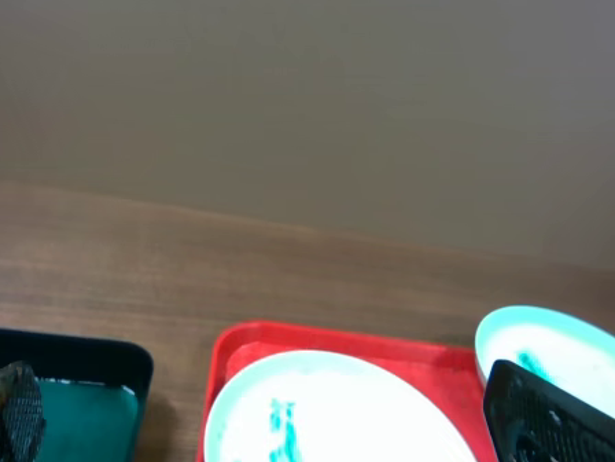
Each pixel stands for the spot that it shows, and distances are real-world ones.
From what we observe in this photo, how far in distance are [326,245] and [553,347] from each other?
280mm

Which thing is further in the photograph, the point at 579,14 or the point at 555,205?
the point at 555,205

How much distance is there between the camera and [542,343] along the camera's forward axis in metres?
0.467

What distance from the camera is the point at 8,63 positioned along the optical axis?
1.663 feet

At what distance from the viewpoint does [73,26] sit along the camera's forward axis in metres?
0.498

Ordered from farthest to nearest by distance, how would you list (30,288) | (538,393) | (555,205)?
(555,205) > (30,288) > (538,393)

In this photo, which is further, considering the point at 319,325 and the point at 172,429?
the point at 319,325

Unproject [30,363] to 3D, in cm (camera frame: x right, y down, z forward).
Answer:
(-19.8, 9.5, 30.0)

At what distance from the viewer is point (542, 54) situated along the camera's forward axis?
577mm

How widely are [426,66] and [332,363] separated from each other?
390mm

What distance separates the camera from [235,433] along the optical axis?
0.308 meters

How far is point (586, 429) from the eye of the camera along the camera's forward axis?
0.071 meters

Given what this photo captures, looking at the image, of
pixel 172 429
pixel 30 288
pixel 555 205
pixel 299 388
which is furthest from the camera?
pixel 555 205

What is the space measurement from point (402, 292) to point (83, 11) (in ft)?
1.637

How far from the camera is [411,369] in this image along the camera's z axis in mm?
417

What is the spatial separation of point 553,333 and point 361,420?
0.248 metres

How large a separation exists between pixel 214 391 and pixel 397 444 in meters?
0.141

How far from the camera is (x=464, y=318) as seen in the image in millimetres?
523

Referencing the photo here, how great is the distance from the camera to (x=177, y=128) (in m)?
0.568

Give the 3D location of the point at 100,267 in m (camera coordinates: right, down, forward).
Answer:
(-0.219, 0.039, 0.454)

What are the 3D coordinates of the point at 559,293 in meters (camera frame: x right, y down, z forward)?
(0.336, 0.084, 0.629)

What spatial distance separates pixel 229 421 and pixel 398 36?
46.8 cm

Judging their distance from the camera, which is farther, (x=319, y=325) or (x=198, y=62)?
(x=198, y=62)
